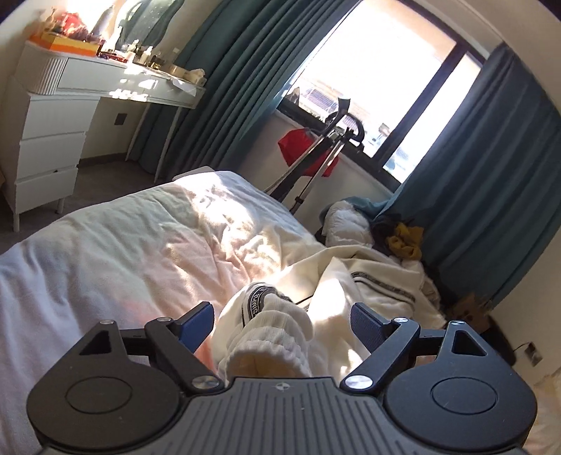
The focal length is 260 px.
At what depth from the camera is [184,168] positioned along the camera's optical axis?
1.78m

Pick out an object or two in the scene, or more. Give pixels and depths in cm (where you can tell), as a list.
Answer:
- bed [106,251]: 28.3 cm
- ribbed cuff [270,347]

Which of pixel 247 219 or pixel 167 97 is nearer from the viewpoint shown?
pixel 247 219

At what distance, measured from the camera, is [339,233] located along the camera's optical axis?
1.27m

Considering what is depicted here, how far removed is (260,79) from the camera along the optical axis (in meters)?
1.49

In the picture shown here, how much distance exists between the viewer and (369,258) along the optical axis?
2.061 ft

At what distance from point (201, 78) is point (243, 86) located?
0.29 meters

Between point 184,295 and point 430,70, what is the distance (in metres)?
2.15

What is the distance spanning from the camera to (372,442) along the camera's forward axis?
1.52 inches

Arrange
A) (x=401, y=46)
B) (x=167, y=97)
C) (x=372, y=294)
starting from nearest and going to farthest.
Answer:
(x=372, y=294)
(x=167, y=97)
(x=401, y=46)

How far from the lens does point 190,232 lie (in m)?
0.45

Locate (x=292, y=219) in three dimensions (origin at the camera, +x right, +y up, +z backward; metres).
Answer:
(0.025, 0.066, -0.741)

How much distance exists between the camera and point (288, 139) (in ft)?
4.86

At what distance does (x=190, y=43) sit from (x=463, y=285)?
2826mm

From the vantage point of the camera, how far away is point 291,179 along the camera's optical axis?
3.381 feet

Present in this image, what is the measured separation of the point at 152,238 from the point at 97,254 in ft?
0.36

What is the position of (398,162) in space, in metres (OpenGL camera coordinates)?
(0.845, 0.594, -1.726)
